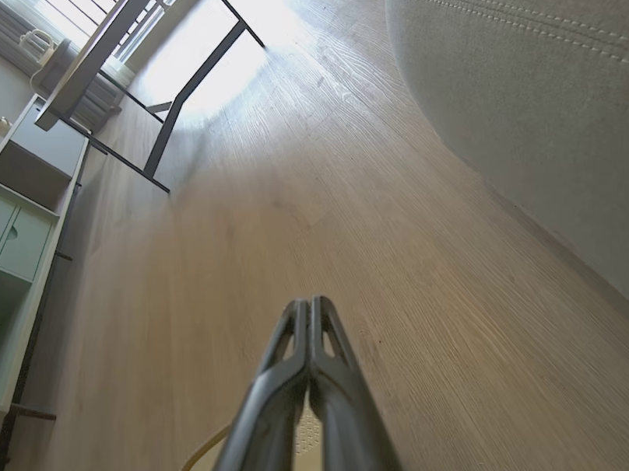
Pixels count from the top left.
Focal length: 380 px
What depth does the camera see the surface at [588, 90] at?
approx. 8.1 in
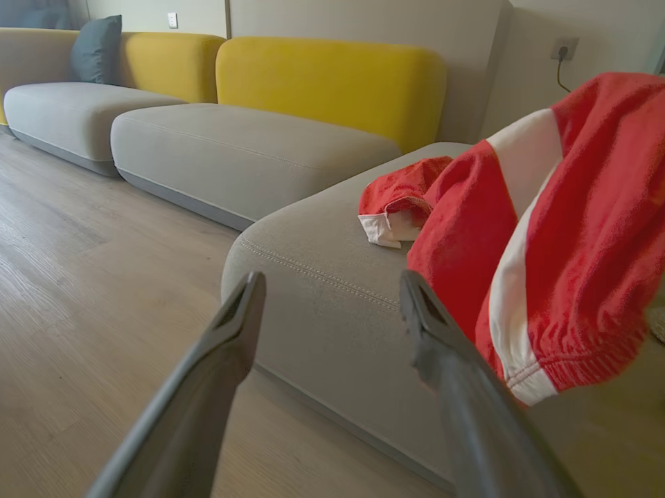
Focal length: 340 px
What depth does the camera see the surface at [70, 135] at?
approx. 59.9 in
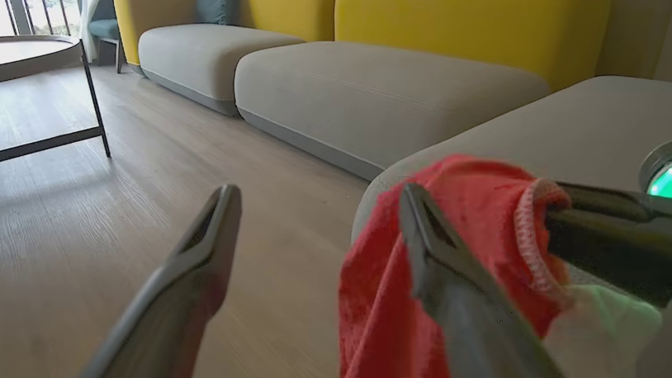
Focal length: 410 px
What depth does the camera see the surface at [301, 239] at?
approx. 41.8 in
